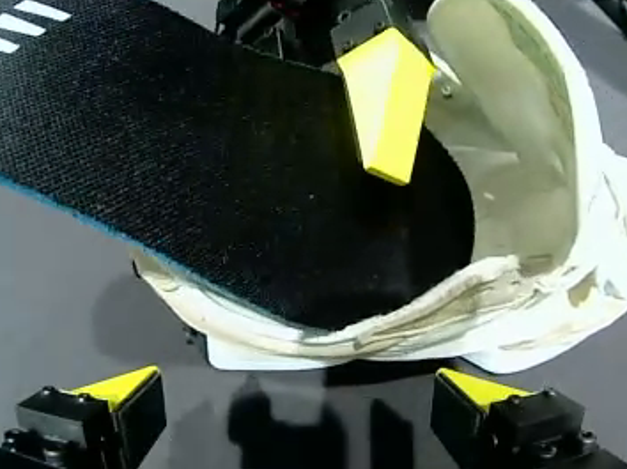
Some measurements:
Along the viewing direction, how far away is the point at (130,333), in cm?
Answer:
20.5 centimetres
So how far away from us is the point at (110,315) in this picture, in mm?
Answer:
210 millimetres
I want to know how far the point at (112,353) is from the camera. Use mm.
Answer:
200 millimetres
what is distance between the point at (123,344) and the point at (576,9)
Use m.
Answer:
0.567 metres
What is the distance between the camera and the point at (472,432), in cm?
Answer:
7.4 centimetres
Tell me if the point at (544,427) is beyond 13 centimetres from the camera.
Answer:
no
